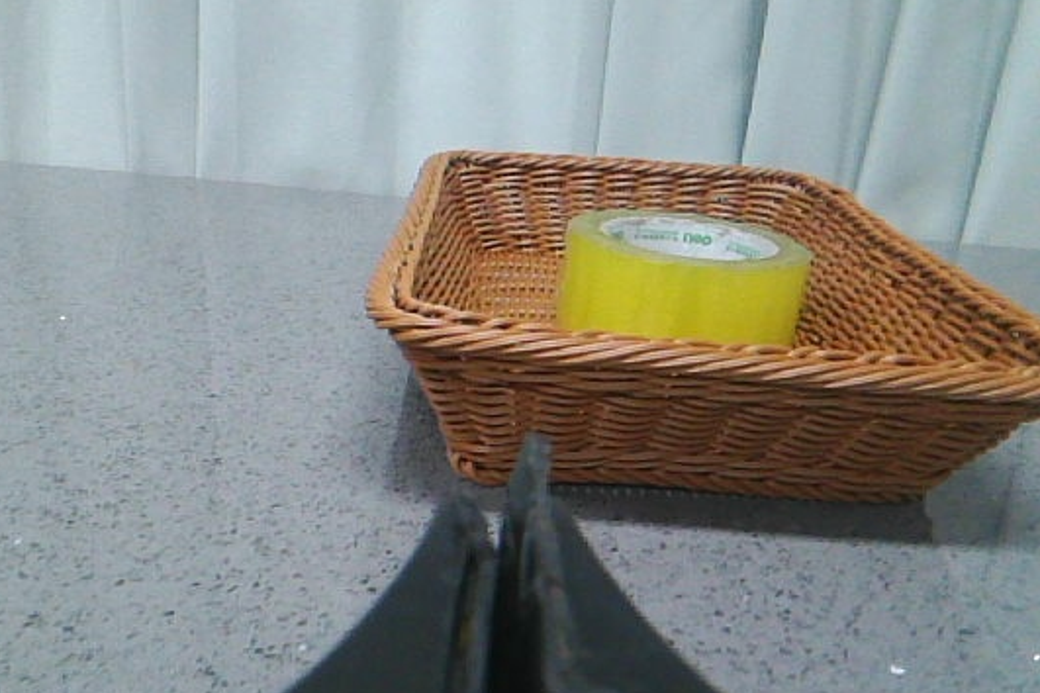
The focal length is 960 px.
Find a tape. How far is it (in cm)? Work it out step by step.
Position in the image: (662, 275)
Opposite edges: (565, 265), (803, 288)
Size in the image = √((803 − 565)² + (288 − 265)²) = 239 px
Physical size ≈ 10.4 cm
Depth = focal length × physical size ÷ size in the image = 960 × 10.4 ÷ 239 = 41.8 cm
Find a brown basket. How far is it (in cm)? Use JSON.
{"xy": [911, 370], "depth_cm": 29.2}
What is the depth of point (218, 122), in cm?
76.2
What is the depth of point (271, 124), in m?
0.764
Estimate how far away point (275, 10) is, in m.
0.730
